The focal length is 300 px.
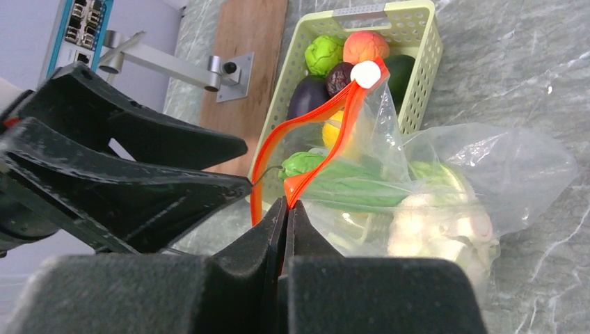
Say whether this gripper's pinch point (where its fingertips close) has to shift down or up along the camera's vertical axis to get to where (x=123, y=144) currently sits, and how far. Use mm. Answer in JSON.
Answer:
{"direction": "up", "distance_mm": 34}

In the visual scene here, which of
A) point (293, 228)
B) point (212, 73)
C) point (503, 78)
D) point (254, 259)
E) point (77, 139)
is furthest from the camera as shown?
point (212, 73)

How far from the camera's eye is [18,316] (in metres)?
0.029

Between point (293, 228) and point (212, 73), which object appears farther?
point (212, 73)

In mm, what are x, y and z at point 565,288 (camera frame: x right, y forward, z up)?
(252, 283, -116)

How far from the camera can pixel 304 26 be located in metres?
0.462

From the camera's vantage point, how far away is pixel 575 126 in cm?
30.2

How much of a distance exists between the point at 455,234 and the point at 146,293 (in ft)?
0.901

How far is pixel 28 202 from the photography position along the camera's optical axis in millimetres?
153

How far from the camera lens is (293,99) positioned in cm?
45.5

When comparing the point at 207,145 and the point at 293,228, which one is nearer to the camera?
the point at 293,228

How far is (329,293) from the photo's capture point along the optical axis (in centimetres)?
3.0

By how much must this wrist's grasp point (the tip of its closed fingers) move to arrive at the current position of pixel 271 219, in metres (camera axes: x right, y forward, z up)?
(-0.005, -0.039, -0.001)

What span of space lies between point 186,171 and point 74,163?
0.054 meters

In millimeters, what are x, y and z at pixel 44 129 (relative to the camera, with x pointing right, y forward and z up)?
(-123, 143, 18)

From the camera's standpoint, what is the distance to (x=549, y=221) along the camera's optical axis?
299mm

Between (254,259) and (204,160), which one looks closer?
(254,259)

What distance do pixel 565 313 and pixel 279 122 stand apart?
1.315ft

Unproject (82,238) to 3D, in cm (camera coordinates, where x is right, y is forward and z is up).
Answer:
(-12.9, 17.6, -4.3)

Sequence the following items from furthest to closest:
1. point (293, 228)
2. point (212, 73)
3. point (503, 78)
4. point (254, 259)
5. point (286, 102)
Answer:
1. point (212, 73)
2. point (286, 102)
3. point (503, 78)
4. point (293, 228)
5. point (254, 259)

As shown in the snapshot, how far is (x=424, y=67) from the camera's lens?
0.348m

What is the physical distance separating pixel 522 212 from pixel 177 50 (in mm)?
903

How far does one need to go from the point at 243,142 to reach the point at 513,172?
27.8cm

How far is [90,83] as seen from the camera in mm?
188

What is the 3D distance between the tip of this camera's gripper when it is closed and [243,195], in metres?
0.060

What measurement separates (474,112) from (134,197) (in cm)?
36.8

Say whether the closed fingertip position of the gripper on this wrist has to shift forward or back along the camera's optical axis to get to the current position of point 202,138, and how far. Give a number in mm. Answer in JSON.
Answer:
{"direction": "forward", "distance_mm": 72}
